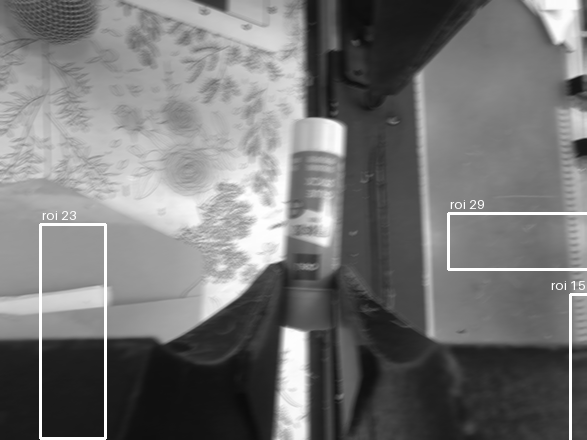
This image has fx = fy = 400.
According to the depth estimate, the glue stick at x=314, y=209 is 5.3 inches from the camera.
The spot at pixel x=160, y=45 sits 12.3 inches from the camera.
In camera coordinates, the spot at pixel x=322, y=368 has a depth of 14.2 inches.
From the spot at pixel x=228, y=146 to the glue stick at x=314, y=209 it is 8.4 inches.
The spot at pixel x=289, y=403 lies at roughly 13.2 inches from the camera.
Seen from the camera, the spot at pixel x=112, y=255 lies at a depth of 11.0 inches.
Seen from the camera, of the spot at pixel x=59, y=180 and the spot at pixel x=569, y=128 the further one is the spot at pixel x=569, y=128.
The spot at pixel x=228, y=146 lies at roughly 13.1 inches from the camera.
